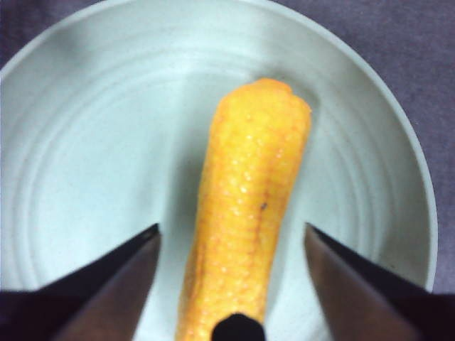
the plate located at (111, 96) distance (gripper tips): 8.4 cm
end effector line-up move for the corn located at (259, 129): 1.0 cm to the right / 4.4 cm up
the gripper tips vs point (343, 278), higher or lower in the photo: higher
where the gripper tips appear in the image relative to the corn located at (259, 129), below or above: below
